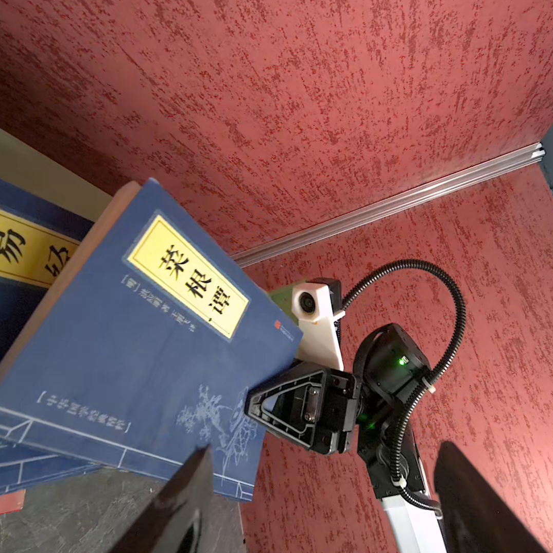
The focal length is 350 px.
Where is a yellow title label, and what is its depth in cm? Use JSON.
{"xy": [166, 257], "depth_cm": 19.8}
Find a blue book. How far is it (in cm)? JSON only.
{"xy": [149, 340], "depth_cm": 19.4}
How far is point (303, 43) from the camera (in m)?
0.436
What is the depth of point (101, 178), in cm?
57.2
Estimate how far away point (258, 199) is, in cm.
75.2
